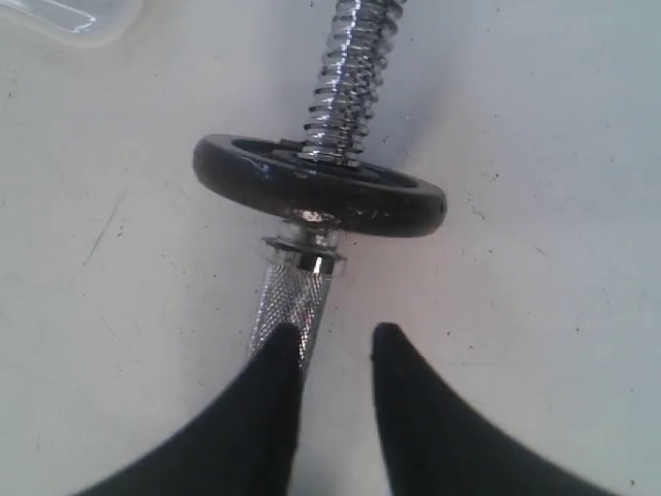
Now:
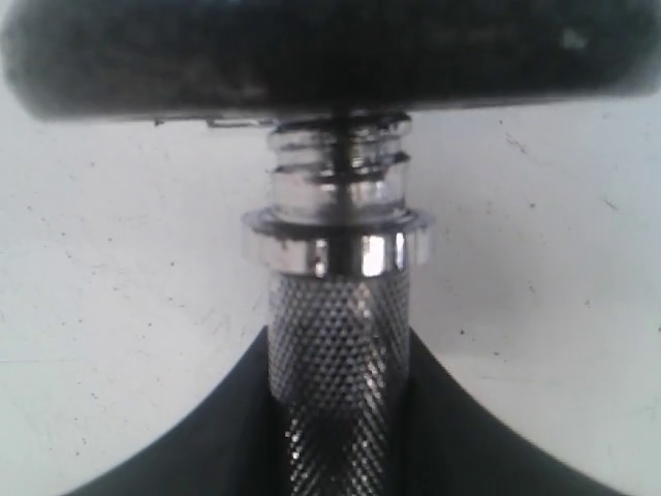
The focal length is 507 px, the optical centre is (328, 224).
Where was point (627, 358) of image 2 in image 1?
[553, 351]
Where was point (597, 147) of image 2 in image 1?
[528, 213]
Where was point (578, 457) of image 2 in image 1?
[523, 419]
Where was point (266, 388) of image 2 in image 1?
on the gripper
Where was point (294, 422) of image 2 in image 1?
moved
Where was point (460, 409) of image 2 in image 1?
on the gripper
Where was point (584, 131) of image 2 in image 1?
[519, 203]
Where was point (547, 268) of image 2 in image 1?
[499, 291]
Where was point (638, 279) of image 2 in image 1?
[558, 298]
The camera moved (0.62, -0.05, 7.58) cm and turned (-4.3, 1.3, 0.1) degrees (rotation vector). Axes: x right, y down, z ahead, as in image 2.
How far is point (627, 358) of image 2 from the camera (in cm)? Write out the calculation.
Match in image 1: (553, 351)
Lens distortion: small
Without the rotation = (553, 351) rotated by (4.3, -1.3, -0.1) degrees = (536, 310)
Shift in x = 536 - 627 = -91 px
Pixels from centre = 536 - 328 = 208 px
Depth = (focal length * move right - pixels from centre * move ahead) / shift = (507 * 0.62 - 208 * 7.58) / (-91) = (314.34 - 1576.64) / (-91) = -1262.3 / (-91) = 13.9 cm
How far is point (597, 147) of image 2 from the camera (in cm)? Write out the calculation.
Match in image 1: (528, 213)
Lens distortion: small
Without the rotation = (528, 213) rotated by (4.3, -1.3, -0.1) degrees = (516, 175)
Shift in x = 516 - 597 = -81 px
Pixels from centre = 516 - 328 = 188 px
Depth = (focal length * move right - pixels from centre * move ahead) / shift = (507 * 0.62 - 188 * 7.58) / (-81) = (314.34 - 1425.04) / (-81) = -1110.7 / (-81) = 13.7 cm
